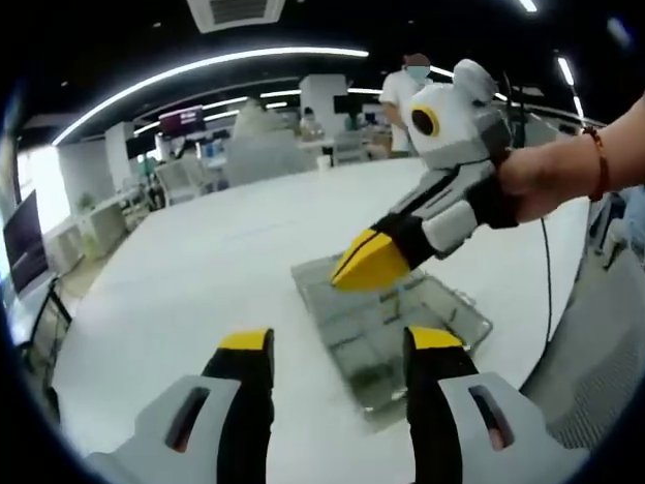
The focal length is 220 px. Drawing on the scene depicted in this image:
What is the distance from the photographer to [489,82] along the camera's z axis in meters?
0.09

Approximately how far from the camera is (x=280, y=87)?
13.389 ft

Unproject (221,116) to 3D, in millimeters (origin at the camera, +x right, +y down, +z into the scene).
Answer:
(-2354, -2831, 4058)

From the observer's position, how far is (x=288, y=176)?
1.12 metres

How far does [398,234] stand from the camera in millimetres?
123

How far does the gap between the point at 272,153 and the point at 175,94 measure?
15.302 feet

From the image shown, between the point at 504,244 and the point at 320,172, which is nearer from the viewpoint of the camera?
the point at 504,244

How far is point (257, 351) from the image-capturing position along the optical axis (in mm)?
85

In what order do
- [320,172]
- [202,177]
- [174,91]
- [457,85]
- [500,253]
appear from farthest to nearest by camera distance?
[174,91]
[202,177]
[320,172]
[500,253]
[457,85]

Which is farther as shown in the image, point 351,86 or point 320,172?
point 351,86

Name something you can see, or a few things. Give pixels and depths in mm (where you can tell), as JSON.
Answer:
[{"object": "white desk", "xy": [192, 273], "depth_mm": 410}, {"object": "transparent guide fixture", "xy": [394, 330]}]

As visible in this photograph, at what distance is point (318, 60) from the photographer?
361.2 centimetres

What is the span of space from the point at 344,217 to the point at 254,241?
0.23m

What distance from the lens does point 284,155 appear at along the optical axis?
1214 millimetres

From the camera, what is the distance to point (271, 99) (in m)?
4.19

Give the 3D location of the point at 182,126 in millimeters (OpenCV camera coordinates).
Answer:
(-1831, -1450, 2119)

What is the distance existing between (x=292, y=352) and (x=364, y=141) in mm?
3331

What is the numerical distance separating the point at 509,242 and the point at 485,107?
0.42 meters
